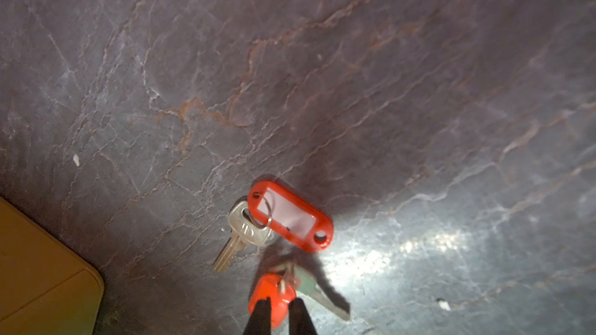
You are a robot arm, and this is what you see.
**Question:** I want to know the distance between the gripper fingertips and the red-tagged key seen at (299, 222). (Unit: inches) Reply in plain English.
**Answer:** 1.6 inches in a straight line.

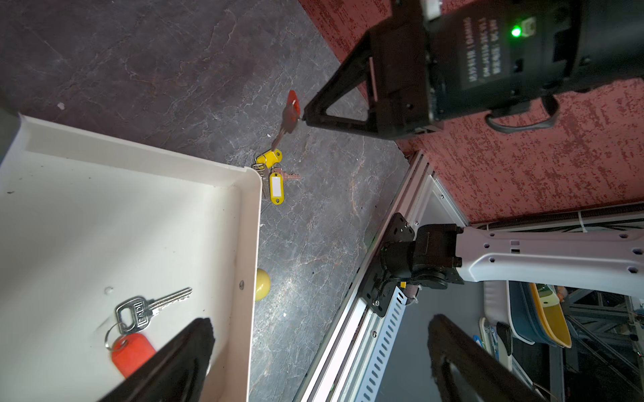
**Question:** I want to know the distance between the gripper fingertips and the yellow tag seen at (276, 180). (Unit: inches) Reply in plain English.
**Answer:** 11.2 inches in a straight line.

